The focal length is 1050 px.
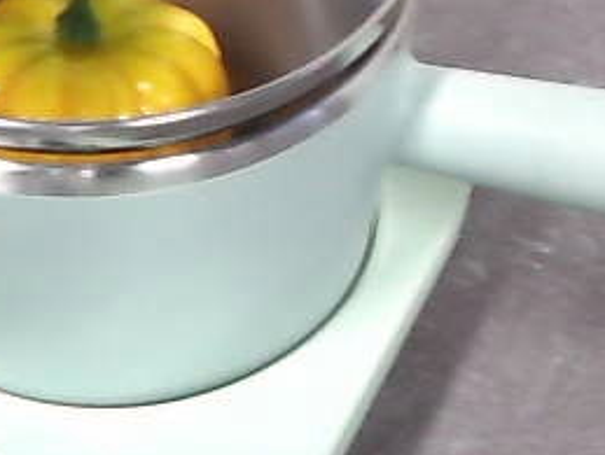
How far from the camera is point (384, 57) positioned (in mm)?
245

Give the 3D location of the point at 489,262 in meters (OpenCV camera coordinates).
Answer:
(0.068, 0.013, 0.391)

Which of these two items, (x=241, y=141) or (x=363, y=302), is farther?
(x=363, y=302)

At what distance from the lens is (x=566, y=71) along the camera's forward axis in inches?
18.49

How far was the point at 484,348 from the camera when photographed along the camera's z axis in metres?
0.364

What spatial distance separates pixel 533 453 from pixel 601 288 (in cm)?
7.8

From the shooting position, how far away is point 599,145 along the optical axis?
26.0 cm

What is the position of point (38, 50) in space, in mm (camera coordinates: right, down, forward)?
(-73, -49, 294)

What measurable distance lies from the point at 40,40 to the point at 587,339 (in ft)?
0.678

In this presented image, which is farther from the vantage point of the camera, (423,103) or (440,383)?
(440,383)

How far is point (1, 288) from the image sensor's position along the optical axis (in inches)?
9.50

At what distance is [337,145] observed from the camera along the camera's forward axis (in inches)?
9.55

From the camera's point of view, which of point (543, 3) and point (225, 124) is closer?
point (225, 124)

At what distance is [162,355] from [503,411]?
135 millimetres

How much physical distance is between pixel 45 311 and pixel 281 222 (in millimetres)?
60

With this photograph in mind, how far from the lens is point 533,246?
398 mm

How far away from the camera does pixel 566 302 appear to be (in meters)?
0.380

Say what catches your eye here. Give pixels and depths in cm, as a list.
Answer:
- pumpkin [87,54]: 29.4 cm
